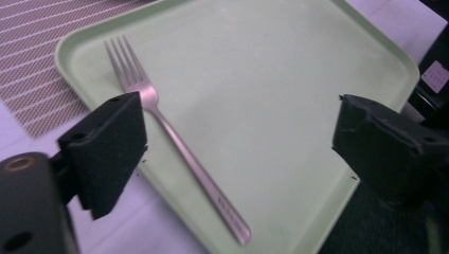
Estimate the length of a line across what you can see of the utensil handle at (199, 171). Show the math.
Real size ≈ 12.7 cm
Edge pixels: (156, 109), (247, 240)
Apparent size = √((247 − 156)² + (240 − 109)²) = 160 px
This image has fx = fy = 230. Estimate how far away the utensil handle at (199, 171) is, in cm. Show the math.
Distance from the camera = focal length × real size / apparent size = 230 × 12.7 / 160 = 18.3 cm
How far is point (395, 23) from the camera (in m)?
0.388
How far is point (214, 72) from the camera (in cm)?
23.0
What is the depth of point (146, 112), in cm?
19.2
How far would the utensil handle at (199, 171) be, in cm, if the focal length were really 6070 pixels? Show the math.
Distance from the camera = focal length × real size / apparent size = 6070 × 12.7 / 160 = 481.8 cm
